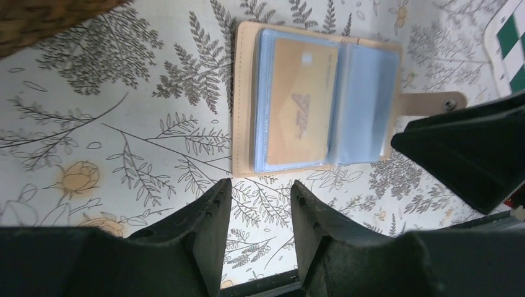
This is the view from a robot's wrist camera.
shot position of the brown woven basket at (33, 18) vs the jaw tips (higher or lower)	Higher
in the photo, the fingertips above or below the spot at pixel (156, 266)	Above
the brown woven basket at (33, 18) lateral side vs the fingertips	Left
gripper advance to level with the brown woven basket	0.02 m
